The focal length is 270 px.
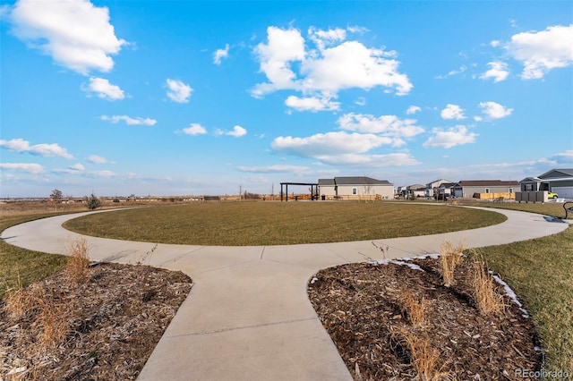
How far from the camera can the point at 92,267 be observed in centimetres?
536

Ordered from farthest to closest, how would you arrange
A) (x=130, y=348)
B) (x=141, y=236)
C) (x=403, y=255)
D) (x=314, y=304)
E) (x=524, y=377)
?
(x=141, y=236), (x=403, y=255), (x=314, y=304), (x=130, y=348), (x=524, y=377)

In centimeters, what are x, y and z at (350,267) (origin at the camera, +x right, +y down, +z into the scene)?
(123, 149, 510)

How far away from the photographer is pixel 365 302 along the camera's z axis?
12.0ft

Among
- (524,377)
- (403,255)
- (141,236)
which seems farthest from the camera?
(141,236)

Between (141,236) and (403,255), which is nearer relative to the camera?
(403,255)

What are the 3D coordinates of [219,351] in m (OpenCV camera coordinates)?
(-0.65, 1.57, 2.58)

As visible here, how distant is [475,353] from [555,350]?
0.82m

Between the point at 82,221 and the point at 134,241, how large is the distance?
7607mm

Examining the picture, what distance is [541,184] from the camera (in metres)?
42.8

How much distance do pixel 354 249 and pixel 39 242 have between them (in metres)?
9.28

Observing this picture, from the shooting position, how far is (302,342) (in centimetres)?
272

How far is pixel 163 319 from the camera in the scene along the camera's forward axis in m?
3.25

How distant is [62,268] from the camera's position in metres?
5.44

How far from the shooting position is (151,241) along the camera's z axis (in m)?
7.98

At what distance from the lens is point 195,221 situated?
44.3ft

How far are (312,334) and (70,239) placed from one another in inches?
354

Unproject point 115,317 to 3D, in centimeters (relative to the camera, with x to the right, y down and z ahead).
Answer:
(-212, 159, 330)

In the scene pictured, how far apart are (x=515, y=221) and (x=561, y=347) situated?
458 inches

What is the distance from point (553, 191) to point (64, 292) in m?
59.8

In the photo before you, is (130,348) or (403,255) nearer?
(130,348)

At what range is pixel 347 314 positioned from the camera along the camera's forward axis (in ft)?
11.1
